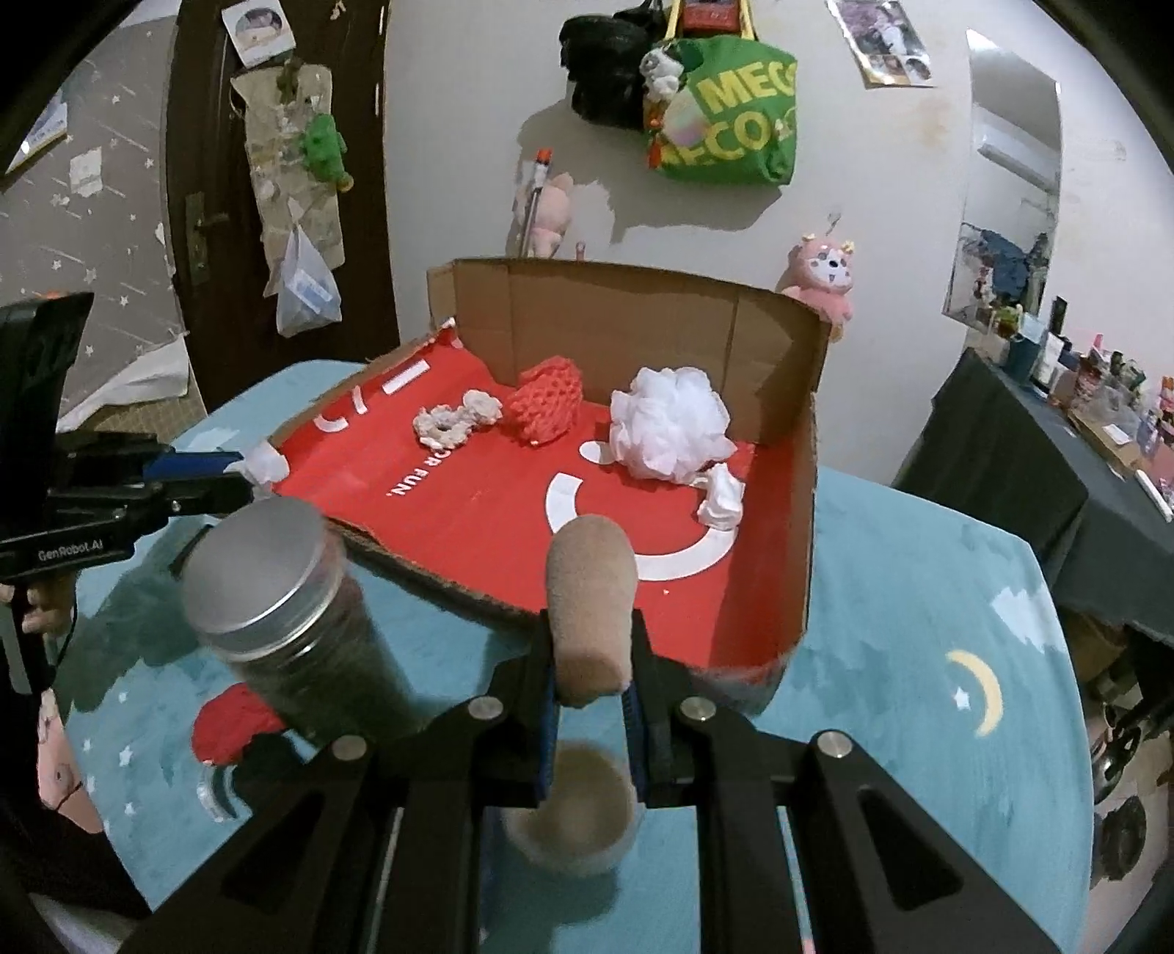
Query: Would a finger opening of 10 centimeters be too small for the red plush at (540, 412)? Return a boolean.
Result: False
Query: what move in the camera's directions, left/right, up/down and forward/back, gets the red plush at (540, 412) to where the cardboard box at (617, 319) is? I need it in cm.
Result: Right: 6 centimeters; up: 9 centimeters; forward: 2 centimeters.
